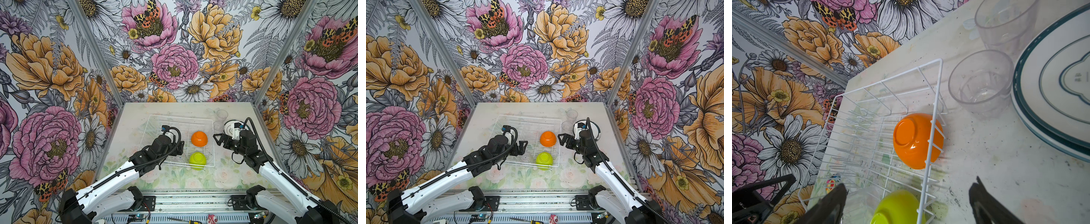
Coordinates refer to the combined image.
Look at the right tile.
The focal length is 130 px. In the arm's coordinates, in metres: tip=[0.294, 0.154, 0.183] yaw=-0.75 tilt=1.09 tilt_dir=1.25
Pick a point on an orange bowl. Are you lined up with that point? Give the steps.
Orange bowl: pixel (916, 140)
Spot straight below the gripper: (969, 188)
Gap right in the image ≈ -0.055 m
Gap up in the image ≈ 0.072 m
Image right, in the arm's axes = (cos(yaw), sin(yaw)) = (cos(-0.75), sin(-0.75)) = (0.732, -0.682)
Image up, in the arm's axes = (-sin(yaw), cos(yaw)) = (0.682, 0.732)
Move = gap right × image right + gap up × image up = -0.055 × (0.732, -0.682) + 0.072 × (0.682, 0.732) = (0.009, 0.090) m
New position = tip + move = (0.294, 0.154) + (0.009, 0.090) = (0.303, 0.244) m
Length of the move = √(0.009² + 0.090²) = 0.090 m
Lined up (within 0.02 m)? 0.090 ≥ 0.02, so no
